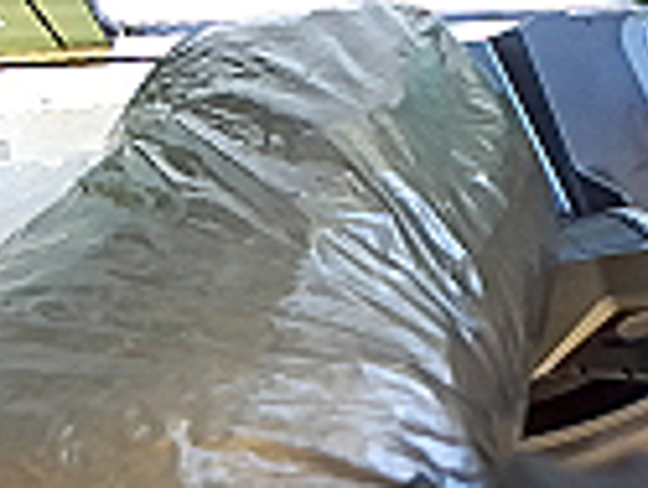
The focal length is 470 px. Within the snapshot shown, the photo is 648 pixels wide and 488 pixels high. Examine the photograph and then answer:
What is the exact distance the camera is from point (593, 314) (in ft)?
0.843

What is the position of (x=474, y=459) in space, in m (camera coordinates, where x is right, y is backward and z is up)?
(0.039, -0.120, -0.056)

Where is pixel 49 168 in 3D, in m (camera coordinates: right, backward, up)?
(-0.420, -0.766, 0.116)

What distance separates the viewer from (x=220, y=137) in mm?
180

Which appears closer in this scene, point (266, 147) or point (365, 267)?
point (365, 267)

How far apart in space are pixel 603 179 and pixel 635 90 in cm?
13.3

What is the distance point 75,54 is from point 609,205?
818 mm

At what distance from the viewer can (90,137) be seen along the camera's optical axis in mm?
788

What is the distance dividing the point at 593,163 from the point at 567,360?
0.300m

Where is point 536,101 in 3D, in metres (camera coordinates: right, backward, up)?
(0.246, -0.524, 0.166)

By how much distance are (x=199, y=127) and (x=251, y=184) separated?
0.050 m

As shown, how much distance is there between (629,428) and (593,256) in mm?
260

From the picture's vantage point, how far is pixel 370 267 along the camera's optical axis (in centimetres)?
13.3

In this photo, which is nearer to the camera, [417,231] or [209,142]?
[417,231]

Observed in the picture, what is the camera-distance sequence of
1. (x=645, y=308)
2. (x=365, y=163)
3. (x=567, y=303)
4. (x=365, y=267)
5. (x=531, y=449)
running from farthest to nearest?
1. (x=531, y=449)
2. (x=567, y=303)
3. (x=645, y=308)
4. (x=365, y=163)
5. (x=365, y=267)

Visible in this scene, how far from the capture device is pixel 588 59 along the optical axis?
1.735 ft

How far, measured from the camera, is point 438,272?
136 mm

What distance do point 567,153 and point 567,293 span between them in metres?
0.289

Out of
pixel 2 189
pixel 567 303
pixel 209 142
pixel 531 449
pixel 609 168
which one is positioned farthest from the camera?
pixel 2 189

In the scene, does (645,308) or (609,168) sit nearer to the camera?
(645,308)

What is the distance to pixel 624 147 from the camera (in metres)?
0.502

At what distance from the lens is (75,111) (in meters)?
0.787

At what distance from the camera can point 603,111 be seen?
51.4cm
